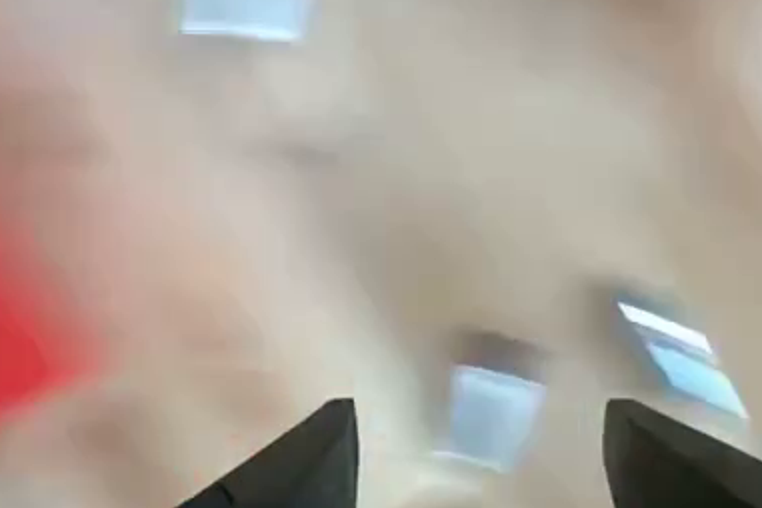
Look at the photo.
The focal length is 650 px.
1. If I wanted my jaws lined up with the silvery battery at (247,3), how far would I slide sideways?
Left by 7.7 cm.
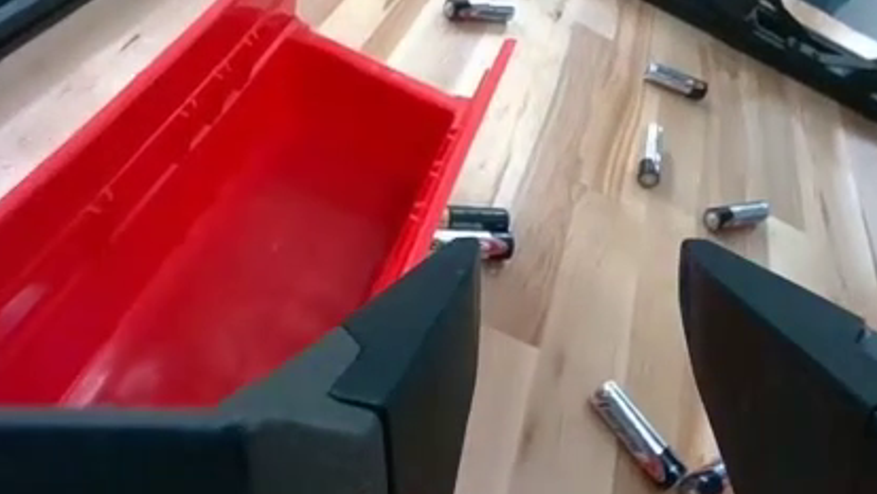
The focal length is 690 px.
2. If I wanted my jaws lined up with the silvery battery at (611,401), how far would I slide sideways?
Right by 2.6 cm.
